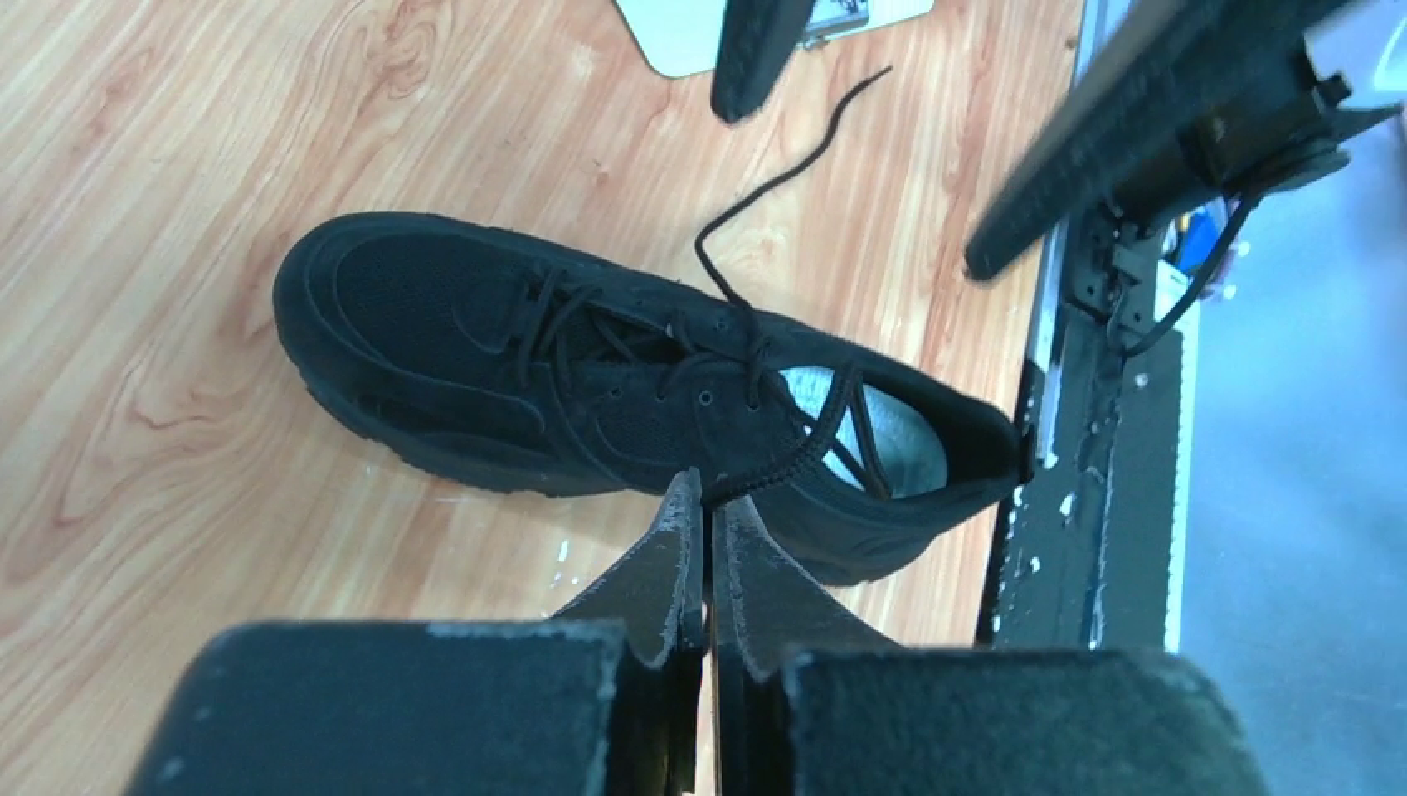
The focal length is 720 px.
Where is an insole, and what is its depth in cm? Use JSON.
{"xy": [906, 438], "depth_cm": 29.1}
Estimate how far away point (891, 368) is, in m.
0.28
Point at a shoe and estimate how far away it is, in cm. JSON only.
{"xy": [550, 373], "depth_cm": 23.7}
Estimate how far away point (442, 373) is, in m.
0.24
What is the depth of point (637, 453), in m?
0.24
